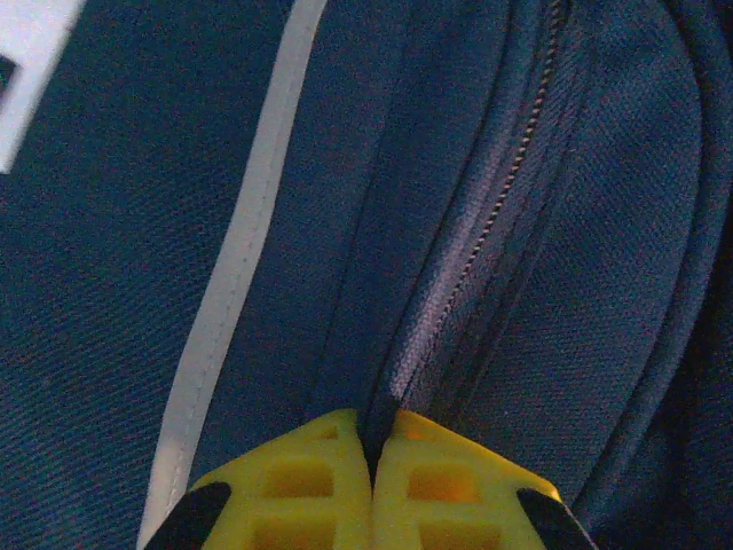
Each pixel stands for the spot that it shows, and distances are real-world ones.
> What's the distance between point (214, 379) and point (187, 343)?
approx. 11 mm
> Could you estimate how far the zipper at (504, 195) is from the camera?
approx. 89 mm
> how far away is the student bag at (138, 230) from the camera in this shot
approx. 112 mm
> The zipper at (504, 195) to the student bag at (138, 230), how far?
approx. 88 mm
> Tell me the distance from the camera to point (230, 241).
approx. 107 mm
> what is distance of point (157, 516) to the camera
approx. 104 mm
